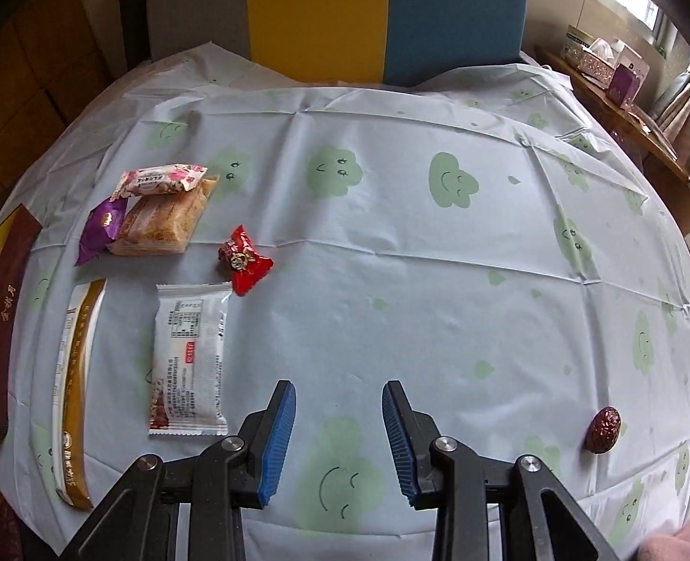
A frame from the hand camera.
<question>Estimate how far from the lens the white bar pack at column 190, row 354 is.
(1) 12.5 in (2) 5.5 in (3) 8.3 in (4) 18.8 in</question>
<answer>2</answer>
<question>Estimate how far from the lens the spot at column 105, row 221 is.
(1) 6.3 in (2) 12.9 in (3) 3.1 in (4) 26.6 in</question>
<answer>1</answer>
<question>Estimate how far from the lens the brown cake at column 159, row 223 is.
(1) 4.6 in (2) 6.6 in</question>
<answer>2</answer>
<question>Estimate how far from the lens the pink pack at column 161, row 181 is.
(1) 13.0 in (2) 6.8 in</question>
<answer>2</answer>
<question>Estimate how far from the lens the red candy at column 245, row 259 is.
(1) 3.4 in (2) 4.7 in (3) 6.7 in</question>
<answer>3</answer>
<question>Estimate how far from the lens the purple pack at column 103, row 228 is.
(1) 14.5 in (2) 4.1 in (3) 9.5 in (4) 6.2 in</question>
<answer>4</answer>
